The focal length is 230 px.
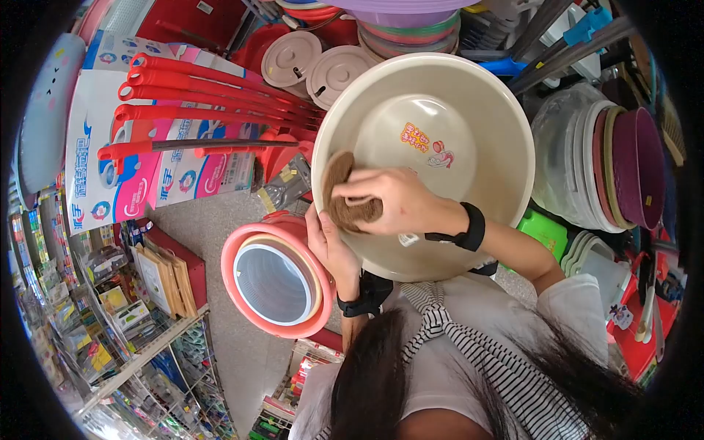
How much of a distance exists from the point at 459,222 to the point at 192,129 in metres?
0.65

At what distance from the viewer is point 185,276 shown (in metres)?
0.93

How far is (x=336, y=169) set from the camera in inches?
10.94

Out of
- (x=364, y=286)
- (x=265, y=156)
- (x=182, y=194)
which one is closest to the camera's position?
(x=364, y=286)

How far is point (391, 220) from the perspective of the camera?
0.26 metres

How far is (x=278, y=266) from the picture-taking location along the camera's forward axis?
0.74 meters

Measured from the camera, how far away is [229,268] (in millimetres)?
560

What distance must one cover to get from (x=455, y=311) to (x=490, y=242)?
0.301 ft

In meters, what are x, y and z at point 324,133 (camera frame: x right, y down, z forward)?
(-0.030, -0.100, 0.256)

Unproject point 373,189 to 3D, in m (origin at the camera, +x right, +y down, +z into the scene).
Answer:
(0.026, -0.031, 0.247)

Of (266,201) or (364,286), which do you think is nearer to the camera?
(364,286)

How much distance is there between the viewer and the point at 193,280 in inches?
40.26

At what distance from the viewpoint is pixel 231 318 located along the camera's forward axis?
46.61 inches

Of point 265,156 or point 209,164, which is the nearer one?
point 209,164

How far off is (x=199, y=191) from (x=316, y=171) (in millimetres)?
594

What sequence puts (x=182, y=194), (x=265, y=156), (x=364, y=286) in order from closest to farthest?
1. (x=364, y=286)
2. (x=182, y=194)
3. (x=265, y=156)

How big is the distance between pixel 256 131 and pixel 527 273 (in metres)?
0.97

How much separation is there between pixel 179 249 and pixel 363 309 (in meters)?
1.38

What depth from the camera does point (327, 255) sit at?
0.30 m

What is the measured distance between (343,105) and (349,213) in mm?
128

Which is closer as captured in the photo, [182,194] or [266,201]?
[182,194]

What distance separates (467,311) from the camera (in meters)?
0.21

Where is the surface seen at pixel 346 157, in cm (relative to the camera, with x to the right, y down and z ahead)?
(-0.4, -7.8, 28.5)
